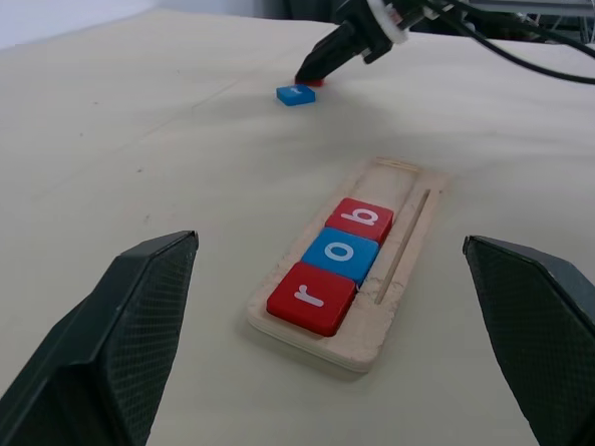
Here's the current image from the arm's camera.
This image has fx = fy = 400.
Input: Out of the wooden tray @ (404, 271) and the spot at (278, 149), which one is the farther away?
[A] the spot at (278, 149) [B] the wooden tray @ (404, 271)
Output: A
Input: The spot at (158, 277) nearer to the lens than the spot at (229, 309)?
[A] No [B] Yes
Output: B
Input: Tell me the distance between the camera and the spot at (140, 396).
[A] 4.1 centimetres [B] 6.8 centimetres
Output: B
